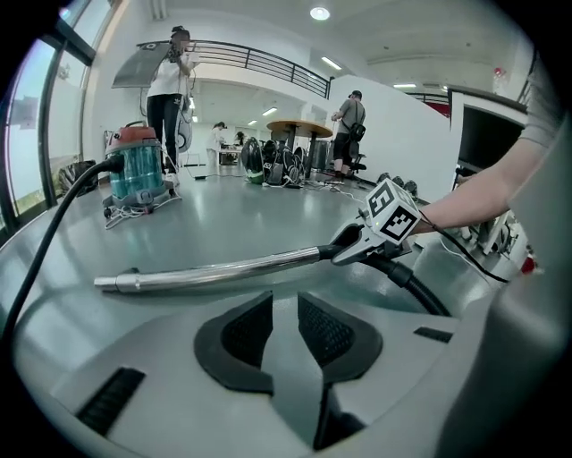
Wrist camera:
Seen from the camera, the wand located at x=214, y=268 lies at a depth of 239 mm.
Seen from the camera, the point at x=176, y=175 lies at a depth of 1028 mm.
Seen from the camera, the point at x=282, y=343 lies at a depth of 174 mm.
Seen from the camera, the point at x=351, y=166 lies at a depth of 3028 mm.
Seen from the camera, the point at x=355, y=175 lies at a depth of 3666 mm.
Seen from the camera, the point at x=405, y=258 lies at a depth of 400 mm.
